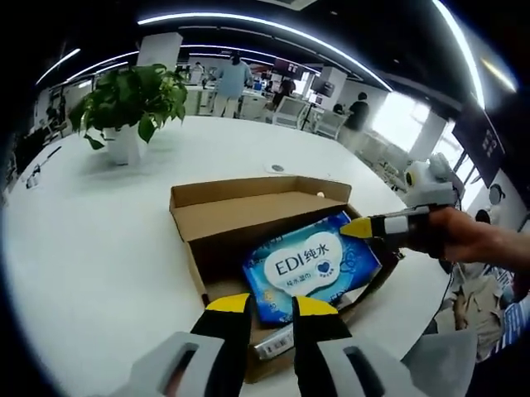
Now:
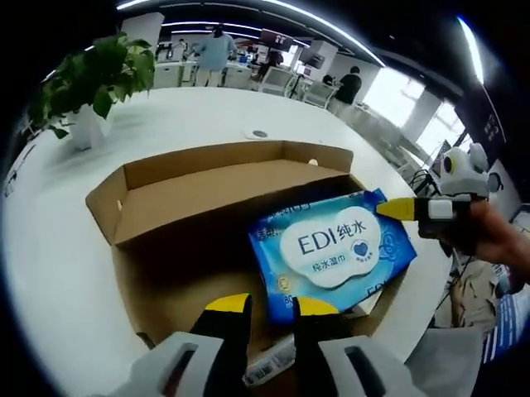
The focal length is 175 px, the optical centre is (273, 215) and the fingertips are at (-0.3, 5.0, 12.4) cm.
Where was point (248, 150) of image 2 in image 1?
[269, 183]
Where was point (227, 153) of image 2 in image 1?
[252, 185]
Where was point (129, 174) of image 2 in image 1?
[176, 196]
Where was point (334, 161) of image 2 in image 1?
[336, 193]
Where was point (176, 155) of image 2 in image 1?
[213, 184]
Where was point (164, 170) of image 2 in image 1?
[204, 195]
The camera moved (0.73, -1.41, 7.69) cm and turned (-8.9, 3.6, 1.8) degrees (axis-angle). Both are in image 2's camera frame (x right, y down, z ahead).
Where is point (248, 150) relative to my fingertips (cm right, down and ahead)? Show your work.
Match in image 1: (269, 183)
Lens distortion: small
With the camera's turn undone = (269, 183) rotated by (8.9, -3.6, -1.8) degrees = (256, 154)
Shift in x = 256 - 248 = 8 px, too small to triangulate
Depth: about 28.6 cm
Right of the camera: about -4.2 cm
Down from the camera: about -11.4 cm
From the fingertips = (right, down, depth) - fingertips = (-4.2, -11.4, 28.6) - (-0.3, 5.0, 12.4) = (-3.9, -16.4, 16.2) cm
Is that point where the fingertips would close? no
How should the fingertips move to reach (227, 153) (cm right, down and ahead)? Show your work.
Match in image 1: (252, 185)
Lens distortion: too large to triangulate
Depth: about 26.4 cm
Right of the camera: about -7.4 cm
Down from the camera: about -10.1 cm
From the fingertips = (right, down, depth) - fingertips = (-7.4, -10.1, 26.4) - (-0.3, 5.0, 12.4) = (-7.1, -15.1, 14.0) cm
Is that point where the fingertips would close? no
